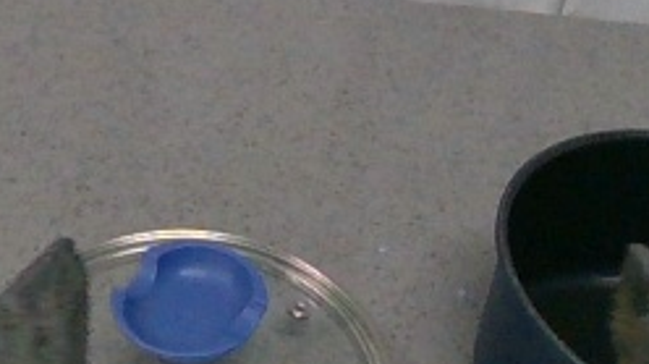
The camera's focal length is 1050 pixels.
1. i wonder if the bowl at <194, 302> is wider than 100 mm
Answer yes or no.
No.
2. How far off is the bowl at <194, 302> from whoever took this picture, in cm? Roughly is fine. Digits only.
41
